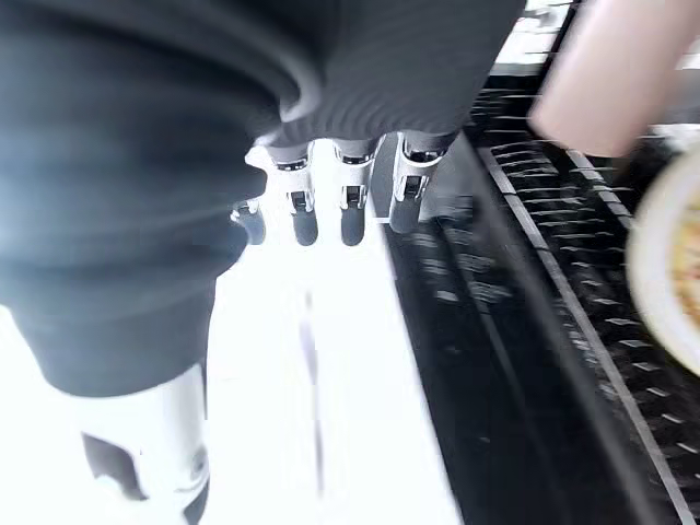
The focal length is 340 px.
- Report the depth value at the point at (162, 66).
- 4.4 cm
- Let me know the depth of the point at (186, 487).
- 7.7 cm
- How far back from the lens is the point at (357, 45)?
- 6.1 cm
- What's the camera depth reading for the point at (90, 438)?
- 6.7 cm
- In this picture, how far from the camera is the point at (152, 161)?
- 4.8 cm
- How much distance separates the camera from the point at (184, 286)?
- 6.0 cm
- What distance is the point at (211, 223) from the camera at?
- 6.0 cm
- Measure the straight-line distance from the point at (186, 487) to the point at (162, 66).
- 8.1 cm
